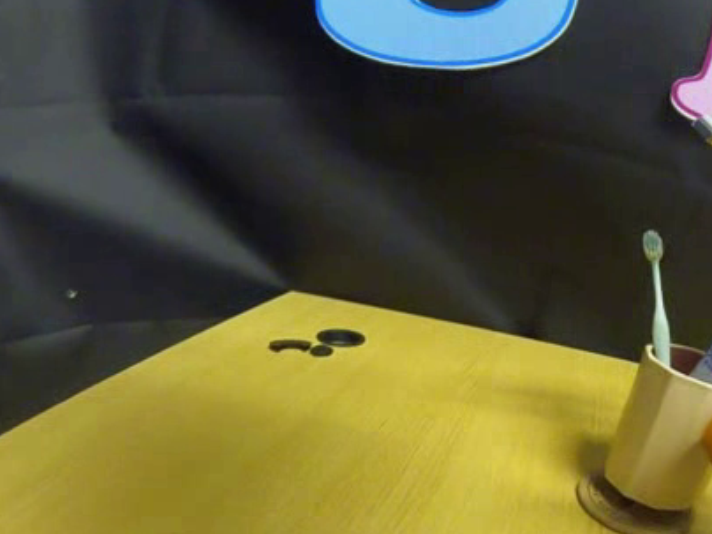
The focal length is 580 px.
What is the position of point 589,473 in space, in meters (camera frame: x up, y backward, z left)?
(-0.175, -0.375, -0.177)

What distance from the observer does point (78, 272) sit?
714 mm

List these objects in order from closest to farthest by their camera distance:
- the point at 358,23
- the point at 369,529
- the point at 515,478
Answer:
the point at 369,529 → the point at 515,478 → the point at 358,23

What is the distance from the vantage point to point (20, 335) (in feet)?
2.22

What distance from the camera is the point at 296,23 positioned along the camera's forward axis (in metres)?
0.64

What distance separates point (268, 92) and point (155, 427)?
0.48m

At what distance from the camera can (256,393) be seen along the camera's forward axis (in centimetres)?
48.0

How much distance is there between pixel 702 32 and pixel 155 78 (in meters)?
0.66

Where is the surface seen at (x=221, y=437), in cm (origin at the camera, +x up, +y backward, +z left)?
(-13.8, -39.4, 10.4)

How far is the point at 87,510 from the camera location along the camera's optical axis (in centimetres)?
28.8

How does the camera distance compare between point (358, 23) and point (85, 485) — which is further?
point (358, 23)

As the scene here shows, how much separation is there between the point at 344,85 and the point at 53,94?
15.87 inches

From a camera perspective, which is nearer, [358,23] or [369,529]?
[369,529]

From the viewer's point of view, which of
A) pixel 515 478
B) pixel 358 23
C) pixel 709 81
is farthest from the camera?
pixel 358 23

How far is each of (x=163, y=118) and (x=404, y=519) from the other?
648 millimetres

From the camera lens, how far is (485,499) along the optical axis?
1.100ft

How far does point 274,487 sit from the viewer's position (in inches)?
13.16

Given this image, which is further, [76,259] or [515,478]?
[76,259]

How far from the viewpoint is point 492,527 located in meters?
0.30

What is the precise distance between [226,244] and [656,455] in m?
0.63

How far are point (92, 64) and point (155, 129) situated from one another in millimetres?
160

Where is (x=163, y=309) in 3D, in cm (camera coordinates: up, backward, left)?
(-5.5, -77.2, 27.6)

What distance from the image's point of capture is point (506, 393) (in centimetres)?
52.2
